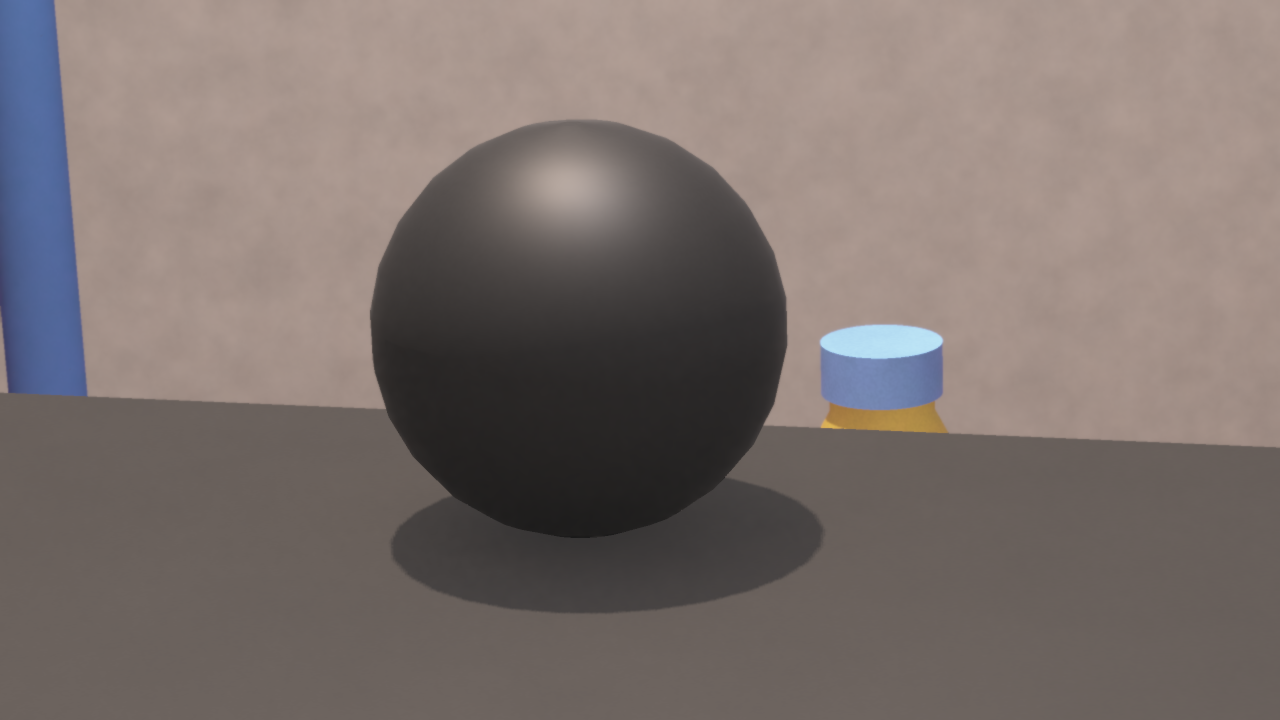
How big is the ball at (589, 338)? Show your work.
Real span ≈ 6.5 cm
Opposite edges: (431, 180), (726, 475)
Span in the image = √((726 - 431)² + (475 - 180)²) = 417 px
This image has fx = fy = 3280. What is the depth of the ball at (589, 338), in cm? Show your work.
Depth = focal length · real span / span in the image = 3280 · 6.5 / 417 = 51.1 cm
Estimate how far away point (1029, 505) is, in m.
0.536
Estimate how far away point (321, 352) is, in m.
3.375
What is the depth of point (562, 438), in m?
0.496
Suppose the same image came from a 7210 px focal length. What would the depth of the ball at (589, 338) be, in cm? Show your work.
Depth = focal length · real span / span in the image = 7210 · 6.5 / 417 = 112.4 cm
